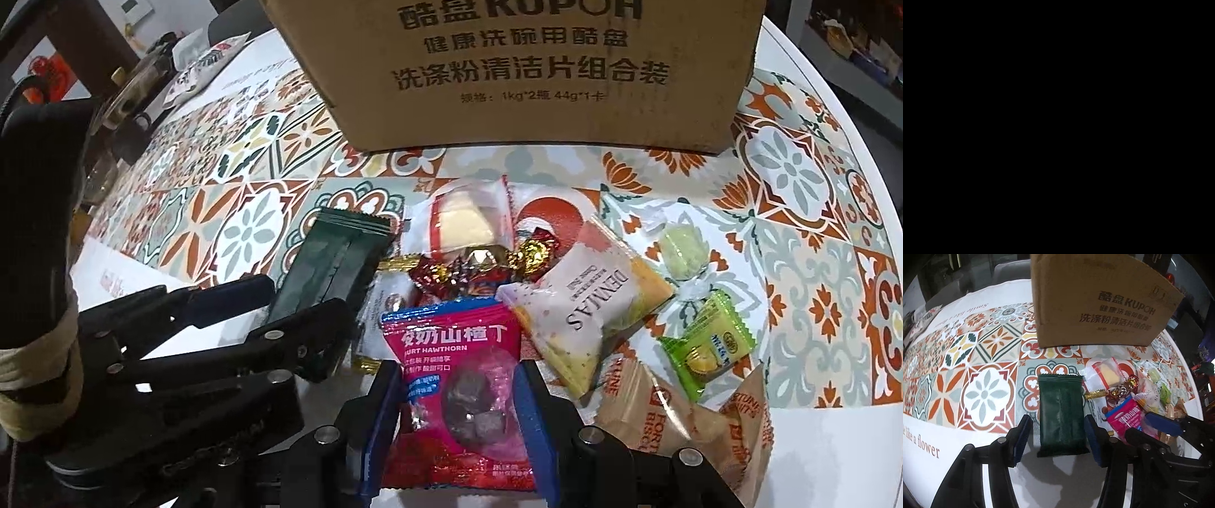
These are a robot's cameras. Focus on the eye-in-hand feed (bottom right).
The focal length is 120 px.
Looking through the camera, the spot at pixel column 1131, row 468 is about 10.5 centimeters away.
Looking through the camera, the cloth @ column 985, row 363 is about 15.4 centimeters away.
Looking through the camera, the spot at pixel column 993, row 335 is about 18.1 centimeters away.
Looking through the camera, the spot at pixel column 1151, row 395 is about 11.9 centimeters away.
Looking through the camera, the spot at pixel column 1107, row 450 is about 6.9 centimeters away.
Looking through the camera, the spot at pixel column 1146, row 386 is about 12.7 centimeters away.
